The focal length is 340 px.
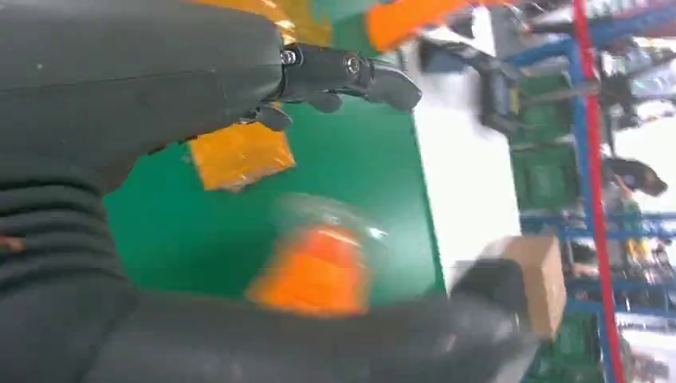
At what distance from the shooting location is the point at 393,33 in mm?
658

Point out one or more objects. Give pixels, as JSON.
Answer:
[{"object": "blurred bottle cap", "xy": [319, 263]}]
